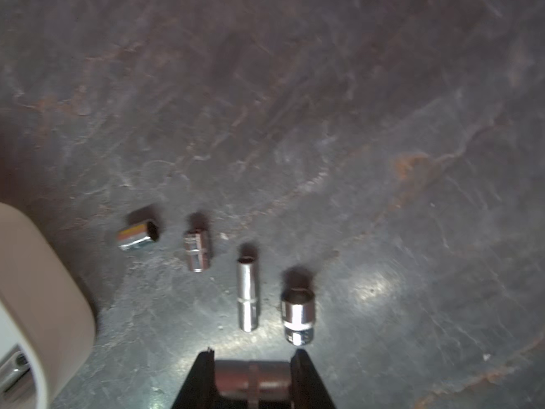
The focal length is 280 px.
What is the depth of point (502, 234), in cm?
17.6
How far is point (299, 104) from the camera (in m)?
0.18
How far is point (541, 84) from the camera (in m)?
0.16
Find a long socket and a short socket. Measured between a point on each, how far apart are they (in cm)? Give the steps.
Long socket: pixel (246, 265), depth ≈ 19.0 cm
Short socket: pixel (298, 312), depth ≈ 18.1 cm
Offset in the image plane ≈ 4.3 cm
Depth offset = 19.0 − 18.1 = 0.9 cm
Distance = √(offset in the image plane² + depth offset²) = √(4.3² + 0.9²) = 4.4 cm
